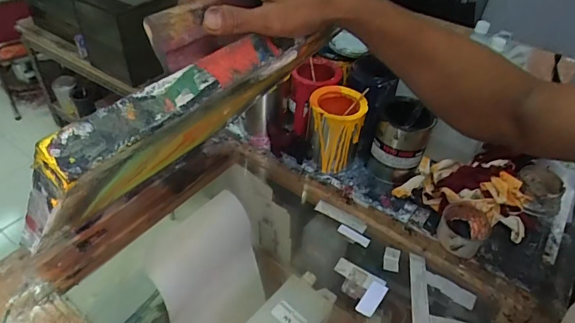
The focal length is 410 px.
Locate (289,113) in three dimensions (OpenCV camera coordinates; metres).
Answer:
(0.004, -0.106, 0.887)

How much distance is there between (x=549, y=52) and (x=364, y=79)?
375 mm

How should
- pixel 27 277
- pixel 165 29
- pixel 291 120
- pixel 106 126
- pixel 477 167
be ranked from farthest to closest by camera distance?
pixel 291 120 > pixel 477 167 > pixel 27 277 > pixel 165 29 > pixel 106 126

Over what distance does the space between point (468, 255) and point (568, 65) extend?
0.47 meters

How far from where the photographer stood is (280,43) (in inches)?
13.99

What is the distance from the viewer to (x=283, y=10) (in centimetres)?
33.7

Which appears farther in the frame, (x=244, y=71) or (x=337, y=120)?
(x=337, y=120)

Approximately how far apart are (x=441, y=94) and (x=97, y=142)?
318 mm

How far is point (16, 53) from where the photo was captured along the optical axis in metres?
1.94

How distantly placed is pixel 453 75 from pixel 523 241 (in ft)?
1.50

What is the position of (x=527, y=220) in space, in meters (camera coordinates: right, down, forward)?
(0.438, 0.108, 0.740)

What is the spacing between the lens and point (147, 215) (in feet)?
2.37

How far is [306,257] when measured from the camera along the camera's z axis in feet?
3.13

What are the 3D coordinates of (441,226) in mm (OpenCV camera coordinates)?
(277, 117, 726)

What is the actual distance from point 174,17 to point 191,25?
0.02 meters

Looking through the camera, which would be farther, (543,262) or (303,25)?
(543,262)

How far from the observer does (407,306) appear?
0.95 m

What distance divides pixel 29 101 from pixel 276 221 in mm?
1593

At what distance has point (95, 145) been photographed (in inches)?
9.64

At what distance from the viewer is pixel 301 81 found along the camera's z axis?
0.81m

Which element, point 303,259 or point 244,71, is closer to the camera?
point 244,71

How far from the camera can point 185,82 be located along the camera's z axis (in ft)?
0.95

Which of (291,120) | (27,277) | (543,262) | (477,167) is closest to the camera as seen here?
(27,277)
